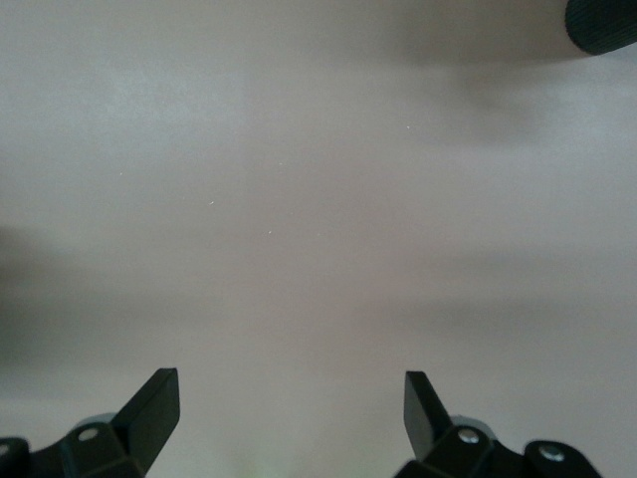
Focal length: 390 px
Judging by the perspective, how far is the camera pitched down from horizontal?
around 78°
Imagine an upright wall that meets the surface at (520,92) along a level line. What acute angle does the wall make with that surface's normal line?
around 0°
